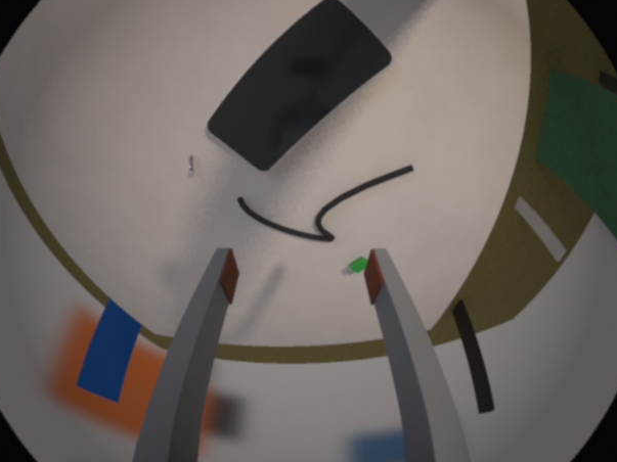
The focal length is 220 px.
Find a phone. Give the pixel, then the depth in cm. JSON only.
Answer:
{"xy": [298, 83], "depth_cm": 13.8}

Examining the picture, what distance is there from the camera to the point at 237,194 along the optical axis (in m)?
0.214

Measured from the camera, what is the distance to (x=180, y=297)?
364 mm

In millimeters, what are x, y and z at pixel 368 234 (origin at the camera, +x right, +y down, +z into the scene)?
(71, 4, 250)

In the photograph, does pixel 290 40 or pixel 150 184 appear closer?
pixel 290 40

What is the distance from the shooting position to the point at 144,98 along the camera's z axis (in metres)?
0.137

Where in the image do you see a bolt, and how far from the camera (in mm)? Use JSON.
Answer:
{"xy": [191, 165], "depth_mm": 185}

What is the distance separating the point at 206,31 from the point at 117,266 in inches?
16.71

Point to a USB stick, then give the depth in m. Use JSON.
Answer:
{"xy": [356, 266], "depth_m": 0.273}

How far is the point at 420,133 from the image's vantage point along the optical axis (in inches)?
6.60

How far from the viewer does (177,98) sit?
14.4 cm

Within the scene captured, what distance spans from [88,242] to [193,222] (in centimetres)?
28.9

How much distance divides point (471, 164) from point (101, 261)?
0.625 meters

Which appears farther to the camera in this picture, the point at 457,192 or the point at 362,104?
the point at 457,192

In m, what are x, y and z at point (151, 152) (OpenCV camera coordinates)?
(-0.161, -0.082, 0.175)

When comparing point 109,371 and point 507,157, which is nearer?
point 507,157

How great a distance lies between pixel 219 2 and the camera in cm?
9.1

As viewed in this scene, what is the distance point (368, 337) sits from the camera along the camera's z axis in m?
0.476

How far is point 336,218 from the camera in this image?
0.234m

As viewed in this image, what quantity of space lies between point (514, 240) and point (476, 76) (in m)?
2.494
